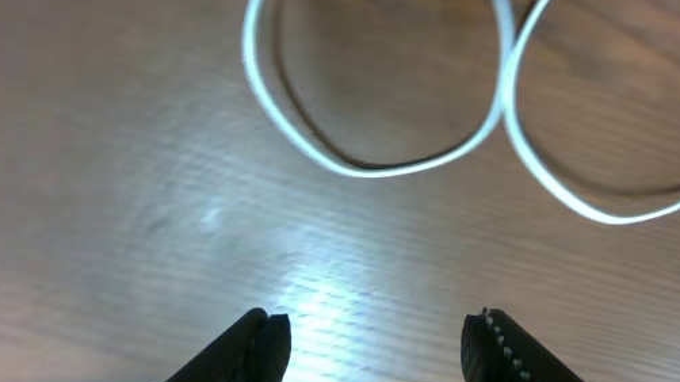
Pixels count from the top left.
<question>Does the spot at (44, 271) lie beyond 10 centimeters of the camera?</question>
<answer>Yes.</answer>
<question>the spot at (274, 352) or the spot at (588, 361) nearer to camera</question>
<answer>The spot at (274, 352).</answer>
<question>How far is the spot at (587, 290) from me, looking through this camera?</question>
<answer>20.9 centimeters.</answer>
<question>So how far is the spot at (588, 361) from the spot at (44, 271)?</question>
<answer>26.6 centimeters.</answer>
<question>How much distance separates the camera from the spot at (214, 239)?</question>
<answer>19.5 centimeters.</answer>
